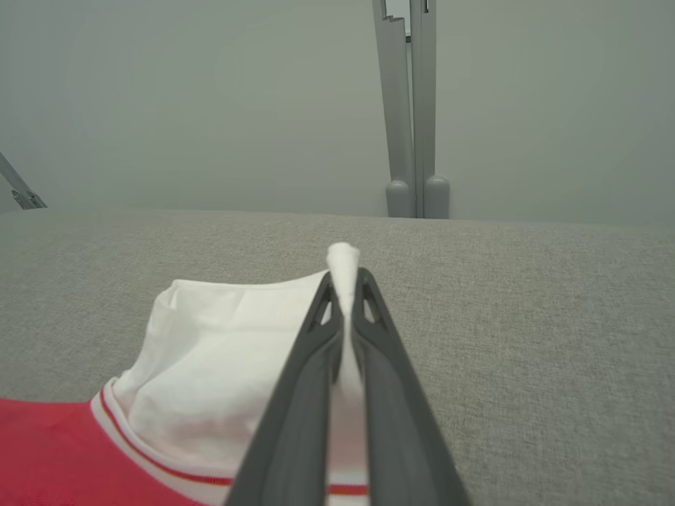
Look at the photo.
- Given the spot at pixel (447, 242) and the spot at pixel (242, 69), return the one farther from the camera. Reply in plain English.
- Of the spot at pixel (447, 242) and the spot at pixel (242, 69), the more remote from the camera is the spot at pixel (242, 69).
- Judging by depth only, is the spot at pixel (254, 48) nearer to the viewer than the spot at pixel (179, 488)?
- no
- What's the as-the-crow-flies distance from the spot at pixel (179, 488) to the spot at pixel (387, 35)? A rough figure will do. Reply in plain English.
- Straight-line distance, the spot at pixel (179, 488) to the spot at pixel (387, 35): 0.41 m.
- Is it the spot at pixel (311, 123) or the spot at pixel (387, 35) that's closer to the camera? Reply in plain English.
- For the spot at pixel (311, 123) versus the spot at pixel (387, 35), closer to the camera is the spot at pixel (387, 35).
- Q: distance between the spot at pixel (242, 69) and the spot at pixel (254, 48)? A rough figure will do. Reply in plain English.
- Straight-line distance, the spot at pixel (242, 69) to the spot at pixel (254, 48): 0.03 m.
